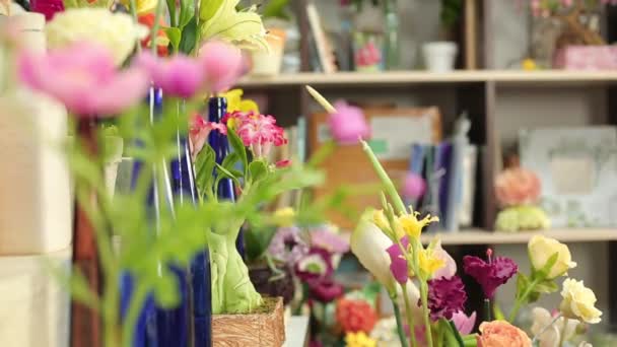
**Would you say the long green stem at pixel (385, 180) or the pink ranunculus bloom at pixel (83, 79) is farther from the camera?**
the long green stem

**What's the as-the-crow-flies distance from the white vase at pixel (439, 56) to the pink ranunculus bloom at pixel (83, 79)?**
approx. 10.7ft

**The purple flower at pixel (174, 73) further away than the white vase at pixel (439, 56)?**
no

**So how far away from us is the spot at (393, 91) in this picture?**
approx. 14.3ft

